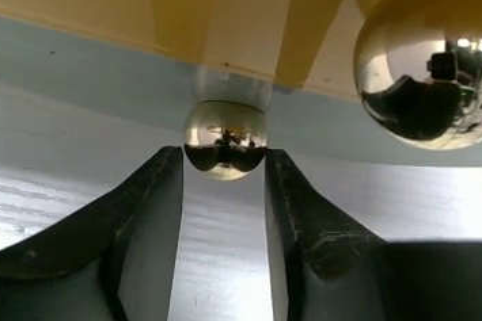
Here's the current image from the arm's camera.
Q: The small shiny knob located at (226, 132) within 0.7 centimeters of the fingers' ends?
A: No.
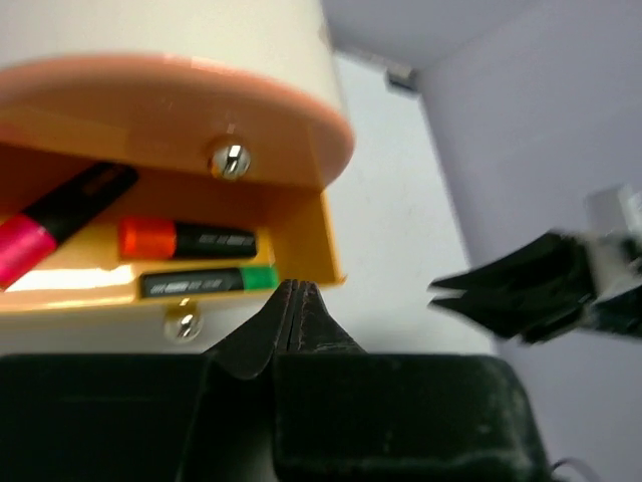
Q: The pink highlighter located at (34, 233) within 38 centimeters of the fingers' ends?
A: Yes.
